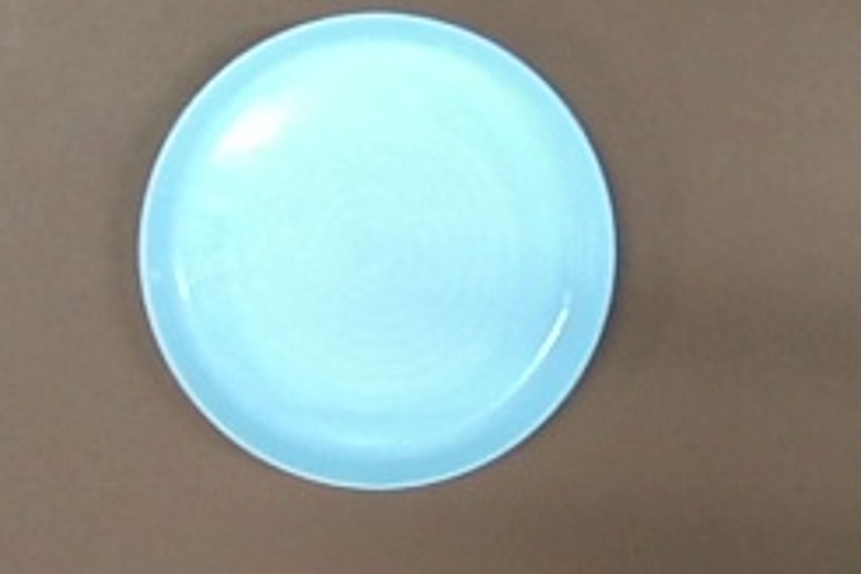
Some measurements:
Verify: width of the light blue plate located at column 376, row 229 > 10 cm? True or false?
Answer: True
